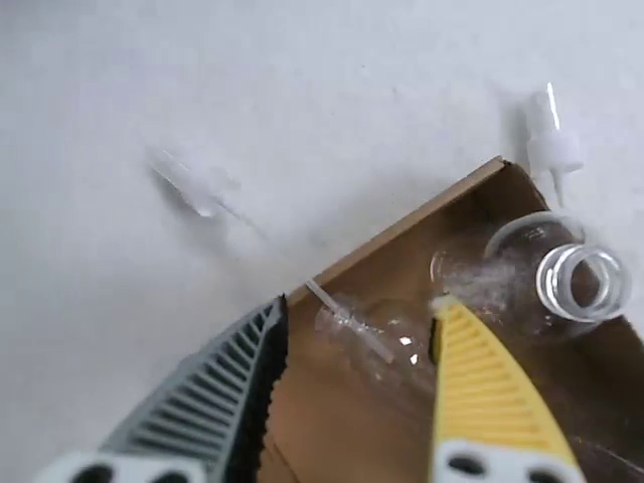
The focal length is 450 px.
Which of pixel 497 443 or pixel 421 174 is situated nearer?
pixel 497 443

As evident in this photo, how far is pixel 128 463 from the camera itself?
7.5 centimetres

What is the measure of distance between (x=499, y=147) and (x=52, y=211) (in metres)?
0.220

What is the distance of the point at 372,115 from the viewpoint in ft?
0.738

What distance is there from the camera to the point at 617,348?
177 millimetres

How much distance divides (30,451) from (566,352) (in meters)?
0.253

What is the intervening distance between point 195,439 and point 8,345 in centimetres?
18.4

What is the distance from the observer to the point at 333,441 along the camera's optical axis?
210 mm

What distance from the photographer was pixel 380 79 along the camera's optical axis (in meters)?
0.227

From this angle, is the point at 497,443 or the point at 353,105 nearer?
the point at 497,443

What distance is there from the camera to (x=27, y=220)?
22.2 cm

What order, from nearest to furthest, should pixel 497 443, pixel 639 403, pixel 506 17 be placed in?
pixel 497 443 → pixel 639 403 → pixel 506 17

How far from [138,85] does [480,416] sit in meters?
0.219

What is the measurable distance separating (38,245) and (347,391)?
0.165 meters

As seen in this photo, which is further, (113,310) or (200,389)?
(113,310)

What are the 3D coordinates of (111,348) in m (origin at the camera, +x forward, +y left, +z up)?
(0.215, 0.100, -0.050)

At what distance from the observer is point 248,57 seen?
230 mm

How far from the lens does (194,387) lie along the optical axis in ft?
0.308

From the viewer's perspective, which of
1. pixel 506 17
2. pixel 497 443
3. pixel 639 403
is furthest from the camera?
pixel 506 17

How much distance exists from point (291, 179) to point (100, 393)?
0.135 metres

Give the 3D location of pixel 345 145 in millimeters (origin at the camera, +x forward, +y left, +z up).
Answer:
(224, -11, 48)

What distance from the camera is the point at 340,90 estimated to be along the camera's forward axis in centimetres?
22.7

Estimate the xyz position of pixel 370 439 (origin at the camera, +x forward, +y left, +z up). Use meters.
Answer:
(0.210, -0.022, -0.091)
